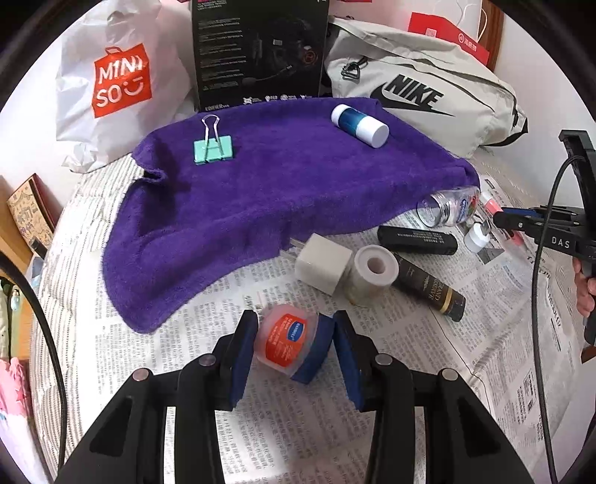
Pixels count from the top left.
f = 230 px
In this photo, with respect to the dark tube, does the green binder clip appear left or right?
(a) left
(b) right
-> a
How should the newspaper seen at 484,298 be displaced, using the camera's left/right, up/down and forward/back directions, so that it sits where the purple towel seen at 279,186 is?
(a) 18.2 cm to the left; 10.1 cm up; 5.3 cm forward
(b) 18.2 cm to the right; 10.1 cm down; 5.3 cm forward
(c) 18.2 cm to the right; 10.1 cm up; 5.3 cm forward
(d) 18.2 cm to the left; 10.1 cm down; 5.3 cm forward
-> a
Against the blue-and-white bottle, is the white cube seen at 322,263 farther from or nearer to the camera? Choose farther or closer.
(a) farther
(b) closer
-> b
